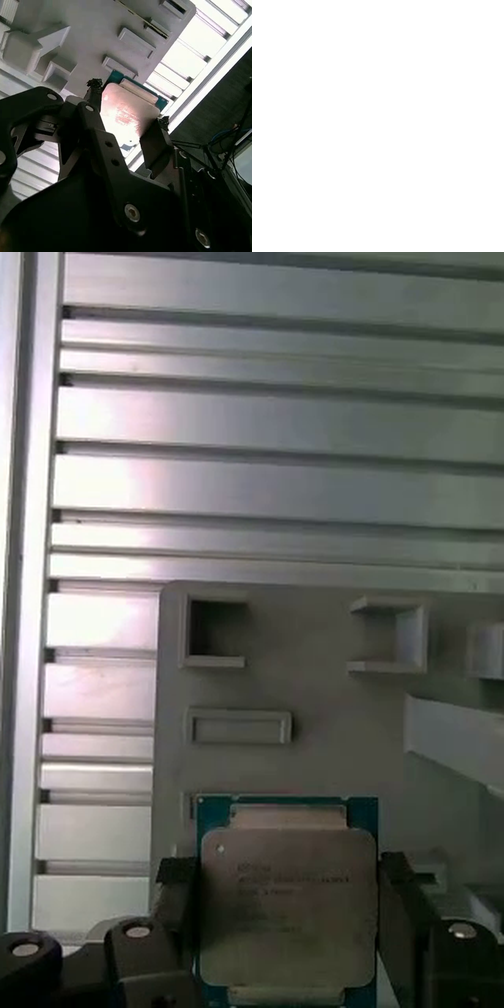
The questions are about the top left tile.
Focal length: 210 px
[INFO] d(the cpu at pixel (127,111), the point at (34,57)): 0.11 m
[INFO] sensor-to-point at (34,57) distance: 0.19 m
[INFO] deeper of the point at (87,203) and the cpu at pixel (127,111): the cpu at pixel (127,111)
